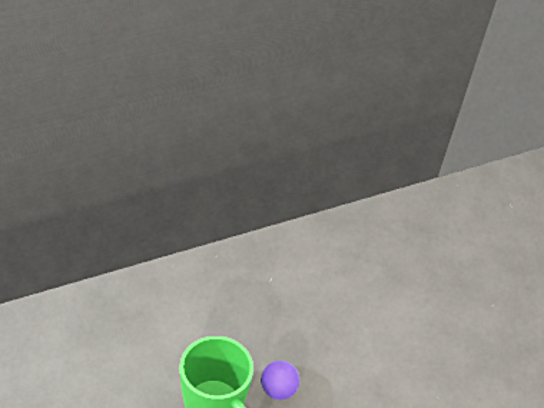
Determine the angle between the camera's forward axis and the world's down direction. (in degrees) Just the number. 43
